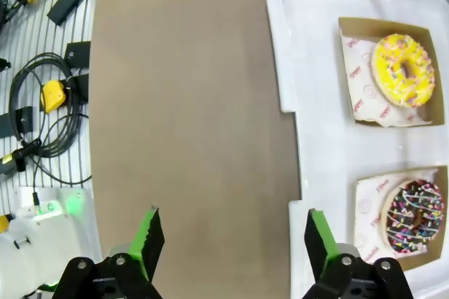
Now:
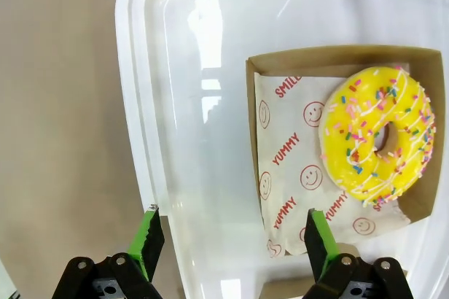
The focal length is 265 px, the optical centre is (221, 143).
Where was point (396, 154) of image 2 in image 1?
[413, 76]
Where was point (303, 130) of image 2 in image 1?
[362, 65]
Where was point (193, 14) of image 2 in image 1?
[305, 4]
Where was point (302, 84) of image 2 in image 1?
[360, 43]
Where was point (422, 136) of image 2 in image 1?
[425, 67]
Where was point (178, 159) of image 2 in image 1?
[297, 75]
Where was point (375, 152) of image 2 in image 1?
[402, 74]
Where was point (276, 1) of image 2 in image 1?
[343, 3]
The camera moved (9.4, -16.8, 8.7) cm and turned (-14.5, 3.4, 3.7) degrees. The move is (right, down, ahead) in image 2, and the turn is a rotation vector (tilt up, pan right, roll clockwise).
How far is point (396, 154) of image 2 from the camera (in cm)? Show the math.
Same point in image 1: (413, 76)
Lens distortion: too large to triangulate
Depth: about 15.3 cm
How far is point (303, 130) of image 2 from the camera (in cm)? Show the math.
Same point in image 1: (362, 65)
Lens distortion: too large to triangulate
Depth: about 17.4 cm
